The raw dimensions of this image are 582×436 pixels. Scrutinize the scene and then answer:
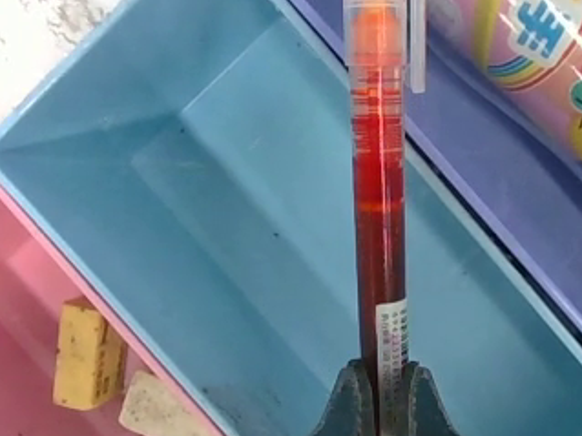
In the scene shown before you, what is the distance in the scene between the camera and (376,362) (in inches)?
4.97

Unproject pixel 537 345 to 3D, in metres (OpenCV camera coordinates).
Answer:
(0.077, 0.040, 0.213)

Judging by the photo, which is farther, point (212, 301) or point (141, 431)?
point (141, 431)

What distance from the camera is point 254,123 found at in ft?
0.756

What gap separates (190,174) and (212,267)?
0.031 metres

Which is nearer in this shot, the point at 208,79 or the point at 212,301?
the point at 212,301

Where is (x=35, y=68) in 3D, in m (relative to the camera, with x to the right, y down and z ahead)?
(-0.080, -0.047, 0.248)

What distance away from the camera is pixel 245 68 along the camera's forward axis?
0.231 meters

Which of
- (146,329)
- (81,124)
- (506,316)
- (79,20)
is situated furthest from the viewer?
(79,20)

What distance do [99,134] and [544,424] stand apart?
15.7 centimetres

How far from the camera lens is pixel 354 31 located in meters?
0.112

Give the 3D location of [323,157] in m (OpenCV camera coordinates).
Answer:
(0.011, -0.018, 0.226)

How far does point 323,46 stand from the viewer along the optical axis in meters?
0.152

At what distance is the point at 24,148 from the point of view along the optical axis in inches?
7.04

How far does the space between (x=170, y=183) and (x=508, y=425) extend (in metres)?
0.133

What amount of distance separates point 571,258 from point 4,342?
0.605ft

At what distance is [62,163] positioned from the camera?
0.193 m

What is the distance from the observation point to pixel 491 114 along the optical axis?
21.4 cm

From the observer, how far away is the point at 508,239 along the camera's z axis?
0.145 meters

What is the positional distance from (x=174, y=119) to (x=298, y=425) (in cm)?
10.4

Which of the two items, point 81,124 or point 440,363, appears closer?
point 81,124

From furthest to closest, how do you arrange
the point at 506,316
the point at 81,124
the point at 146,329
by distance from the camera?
the point at 506,316 → the point at 81,124 → the point at 146,329

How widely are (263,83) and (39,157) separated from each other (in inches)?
2.92
